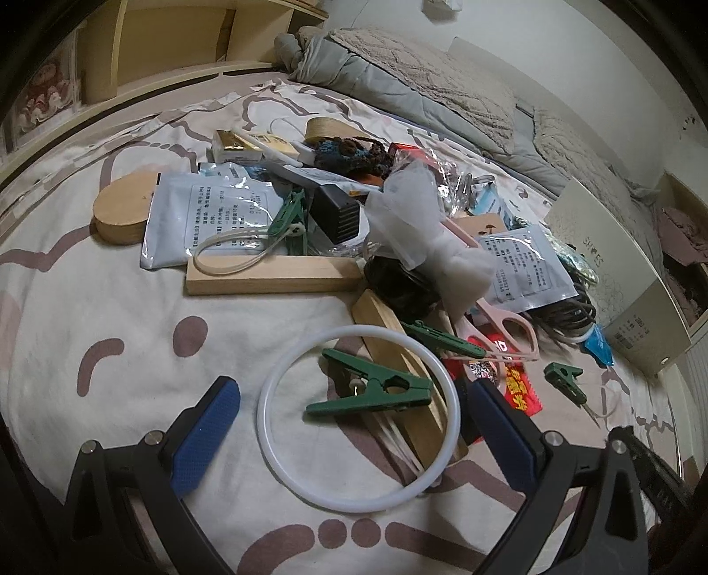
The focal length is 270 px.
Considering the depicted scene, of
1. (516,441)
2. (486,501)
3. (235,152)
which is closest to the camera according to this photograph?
(516,441)

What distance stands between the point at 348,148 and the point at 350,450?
0.25 m

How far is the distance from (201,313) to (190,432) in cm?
6.4

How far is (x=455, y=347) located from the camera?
0.423 ft

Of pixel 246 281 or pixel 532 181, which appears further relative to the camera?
pixel 532 181

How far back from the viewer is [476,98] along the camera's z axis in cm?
61.6

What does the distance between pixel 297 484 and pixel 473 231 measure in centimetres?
20.6

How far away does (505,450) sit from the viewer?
0.07m

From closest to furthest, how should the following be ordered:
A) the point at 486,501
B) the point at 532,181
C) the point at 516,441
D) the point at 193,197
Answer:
the point at 516,441, the point at 486,501, the point at 193,197, the point at 532,181

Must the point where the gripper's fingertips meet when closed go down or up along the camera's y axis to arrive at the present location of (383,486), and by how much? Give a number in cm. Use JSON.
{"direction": "down", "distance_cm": 3.9}

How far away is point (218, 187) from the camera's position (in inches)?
5.60

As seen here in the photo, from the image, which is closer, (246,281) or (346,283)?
(246,281)

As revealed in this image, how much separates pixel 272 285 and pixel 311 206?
57 millimetres

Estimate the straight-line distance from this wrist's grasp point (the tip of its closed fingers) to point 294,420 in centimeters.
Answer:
4.0

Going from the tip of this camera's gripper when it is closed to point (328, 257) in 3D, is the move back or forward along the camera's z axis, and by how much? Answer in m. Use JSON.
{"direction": "forward", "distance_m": 0.024}

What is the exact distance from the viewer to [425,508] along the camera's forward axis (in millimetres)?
89

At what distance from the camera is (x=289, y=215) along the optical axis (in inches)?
5.67

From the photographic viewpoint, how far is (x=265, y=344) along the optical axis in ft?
0.38

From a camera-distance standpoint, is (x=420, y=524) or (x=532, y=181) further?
(x=532, y=181)

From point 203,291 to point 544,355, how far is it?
0.24m

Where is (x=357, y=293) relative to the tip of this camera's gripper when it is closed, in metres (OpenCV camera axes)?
(0.004, -0.040, 0.026)

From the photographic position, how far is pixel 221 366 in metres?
0.10

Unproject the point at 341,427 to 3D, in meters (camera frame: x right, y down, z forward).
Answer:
(-0.004, 0.051, 0.103)

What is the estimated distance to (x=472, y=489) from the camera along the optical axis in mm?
98

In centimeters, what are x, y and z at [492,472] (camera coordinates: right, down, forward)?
(7.3, 8.7, 10.6)

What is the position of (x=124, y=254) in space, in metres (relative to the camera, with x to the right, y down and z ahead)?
(-0.131, -0.028, 0.114)

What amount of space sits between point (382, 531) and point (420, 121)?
2.797 feet
